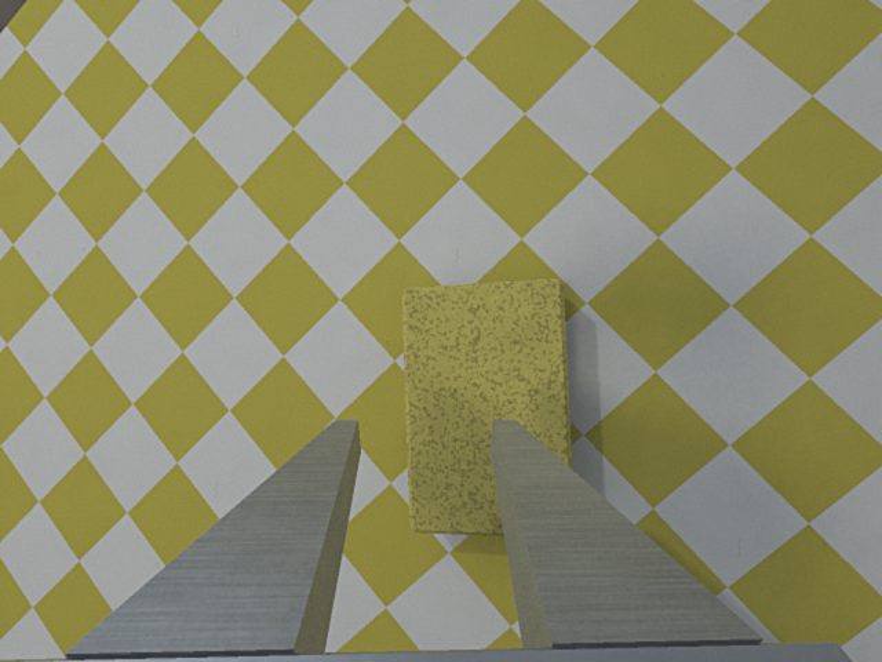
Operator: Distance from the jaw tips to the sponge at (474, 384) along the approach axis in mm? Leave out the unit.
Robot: 49
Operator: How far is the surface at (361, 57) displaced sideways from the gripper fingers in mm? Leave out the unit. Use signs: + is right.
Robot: -32
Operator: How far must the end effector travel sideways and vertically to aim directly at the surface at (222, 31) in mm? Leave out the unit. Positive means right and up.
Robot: [-111, +126]
